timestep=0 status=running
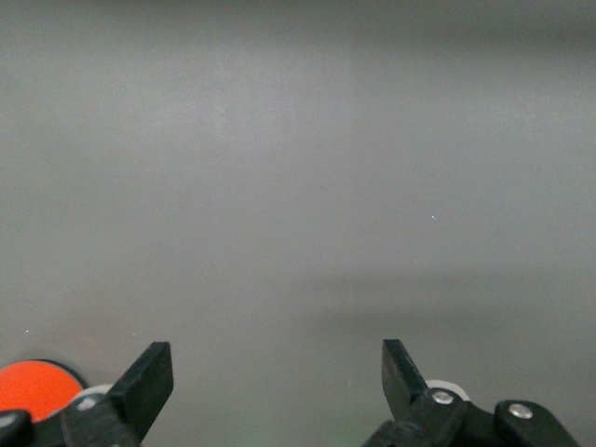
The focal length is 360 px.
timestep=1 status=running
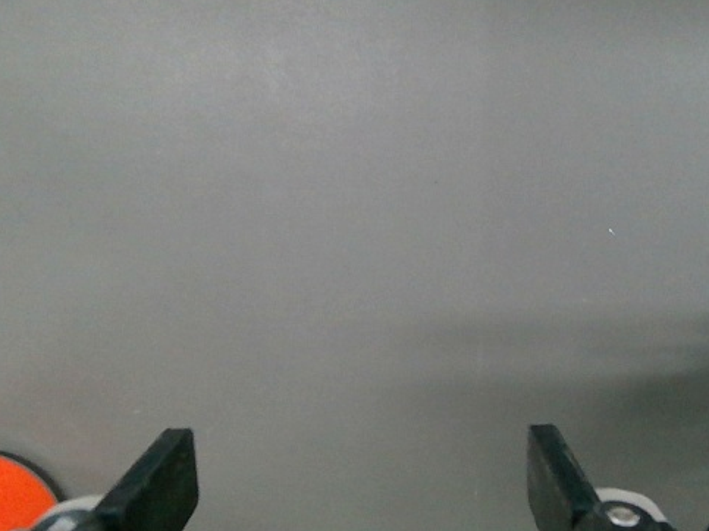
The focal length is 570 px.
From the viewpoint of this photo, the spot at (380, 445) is 0.633 meters away.
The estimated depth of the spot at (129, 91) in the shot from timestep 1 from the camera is 0.585 meters.
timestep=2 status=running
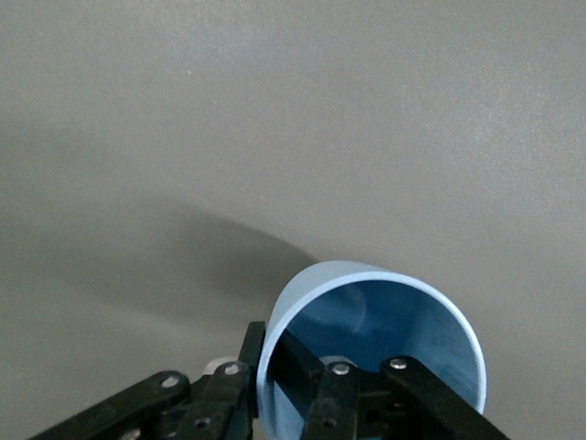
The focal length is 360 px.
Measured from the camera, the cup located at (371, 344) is 0.206 meters away.
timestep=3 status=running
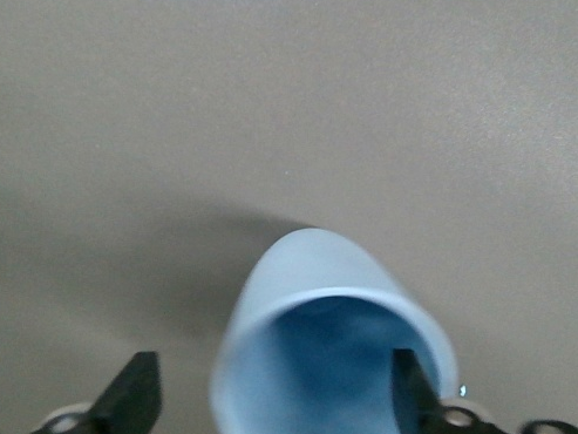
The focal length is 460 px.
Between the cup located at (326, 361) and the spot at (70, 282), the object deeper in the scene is the spot at (70, 282).
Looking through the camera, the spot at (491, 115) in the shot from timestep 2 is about 0.227 meters away.
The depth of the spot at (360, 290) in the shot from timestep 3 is 0.166 meters.
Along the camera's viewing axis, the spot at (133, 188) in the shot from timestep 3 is 0.229 meters out.
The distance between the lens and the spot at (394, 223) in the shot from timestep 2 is 0.240 meters.
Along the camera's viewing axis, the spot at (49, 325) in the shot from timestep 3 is 0.243 meters out.
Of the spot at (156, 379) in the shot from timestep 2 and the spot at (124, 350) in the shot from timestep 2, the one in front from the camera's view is the spot at (156, 379) in the shot from timestep 2.
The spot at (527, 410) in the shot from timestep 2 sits 0.291 meters from the camera.
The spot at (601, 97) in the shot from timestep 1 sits 0.551 meters from the camera.
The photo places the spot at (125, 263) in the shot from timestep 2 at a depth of 0.233 meters.
